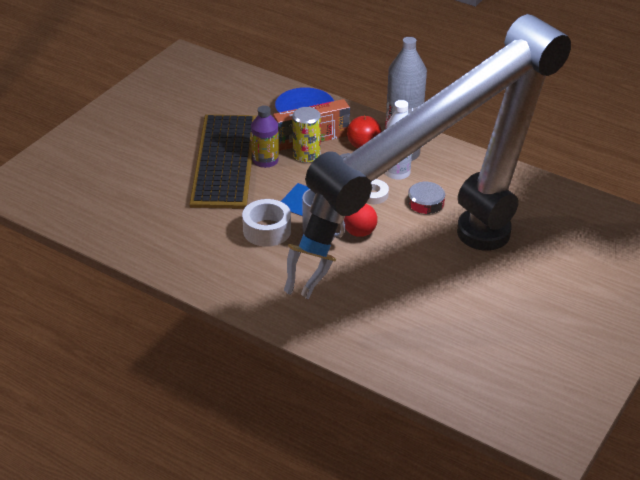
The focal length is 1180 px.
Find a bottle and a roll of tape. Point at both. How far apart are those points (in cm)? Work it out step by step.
Bottle: pixel (264, 139), depth ≈ 275.1 cm
Roll of tape: pixel (266, 231), depth ≈ 256.0 cm
Difference across the image ≈ 21.7 cm
Depth difference = 275.1 - 256.0 = 19.1 cm
Distance = √(difference across the image² + depth difference²) = √(21.7² + 19.1²) = 28.9 cm
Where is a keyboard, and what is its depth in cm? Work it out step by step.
Location: (223, 163)
Edge pixels: (197, 158), (251, 164)
Span in the image = √((251 - 197)² + (164 - 158)²) = 54 px
True span ≈ 12.9 cm
Distance from the camera = focal length × true span / span in the image = 1180 × 12.9 / 54 = 281.9 cm
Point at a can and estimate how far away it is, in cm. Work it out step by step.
Location: (426, 197)
Edge pixels: (408, 198), (444, 198)
Span in the image = 444 - 408 = 36 px
True span ≈ 8.2 cm
Distance from the camera = focal length × true span / span in the image = 1180 × 8.2 / 36 = 268.8 cm
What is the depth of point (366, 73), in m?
4.249
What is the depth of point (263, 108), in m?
2.736
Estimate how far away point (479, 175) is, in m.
2.531
